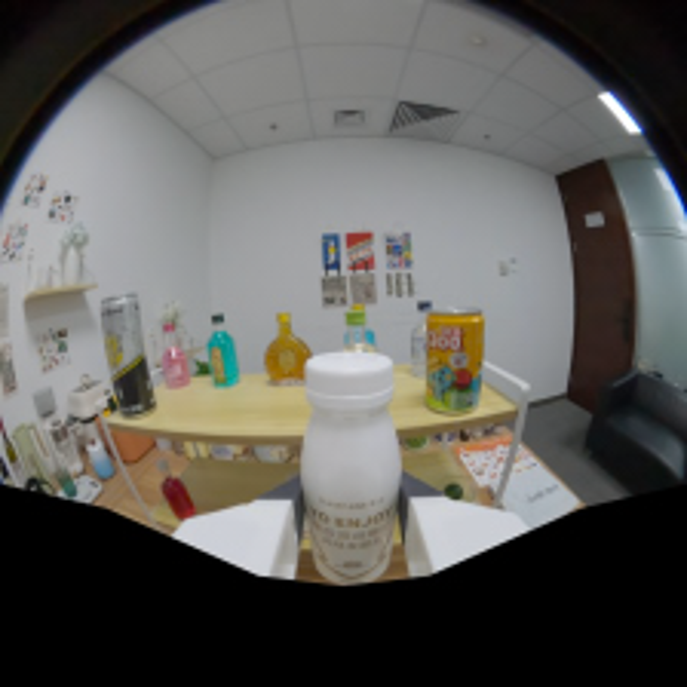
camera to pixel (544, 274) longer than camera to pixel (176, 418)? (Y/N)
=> Y
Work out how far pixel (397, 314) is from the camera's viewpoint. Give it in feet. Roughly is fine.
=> 7 ft
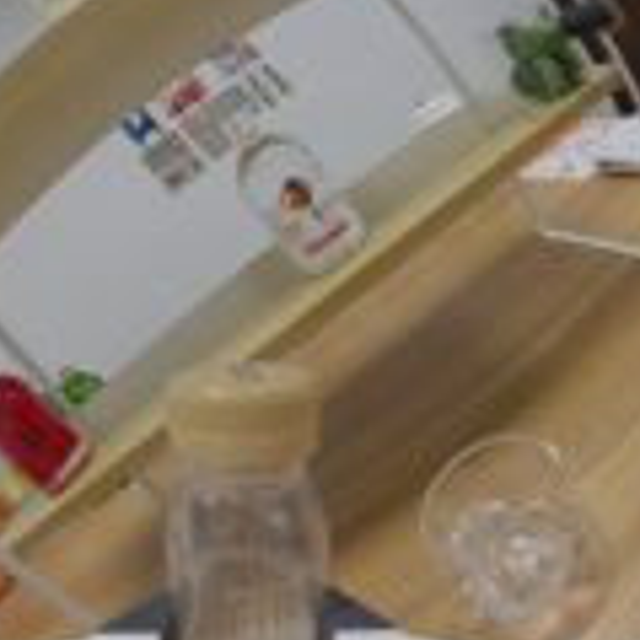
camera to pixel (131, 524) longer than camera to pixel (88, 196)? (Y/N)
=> N
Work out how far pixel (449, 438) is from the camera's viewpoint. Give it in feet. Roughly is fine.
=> 1 ft
